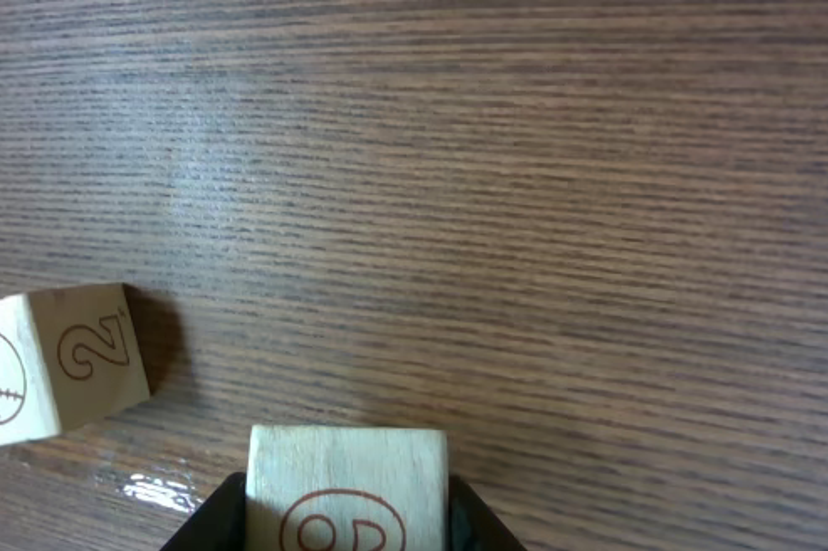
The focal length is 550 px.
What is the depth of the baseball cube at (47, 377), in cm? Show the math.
Actual size ≈ 2.9 cm
Edge pixels: (25, 293), (62, 431)
Size in the image = √((62 - 25)² + (431 - 293)²) = 143 px
Depth = focal length × actual size / size in the image = 550 × 2.9 / 143 = 11.2 cm
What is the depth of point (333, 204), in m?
0.119
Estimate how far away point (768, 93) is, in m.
0.095
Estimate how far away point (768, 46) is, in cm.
9.4
